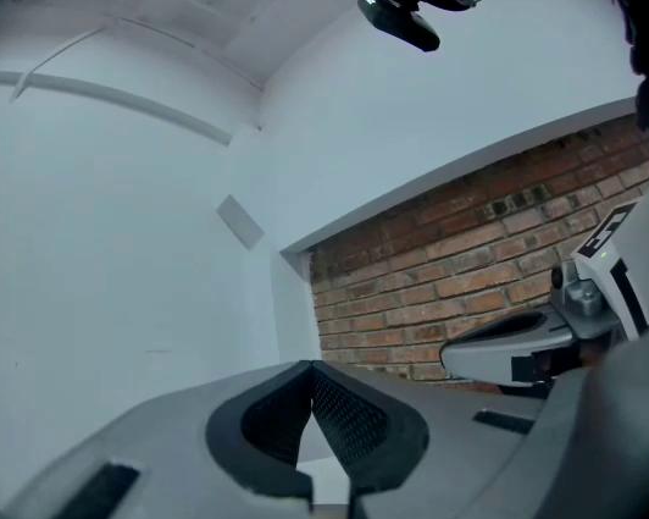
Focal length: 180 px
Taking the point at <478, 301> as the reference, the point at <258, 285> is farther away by 11 inches.
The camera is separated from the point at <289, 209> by 29 inches.
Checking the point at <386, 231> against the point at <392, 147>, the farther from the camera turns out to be the point at <386, 231>.
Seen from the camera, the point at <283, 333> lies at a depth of 25 inches.
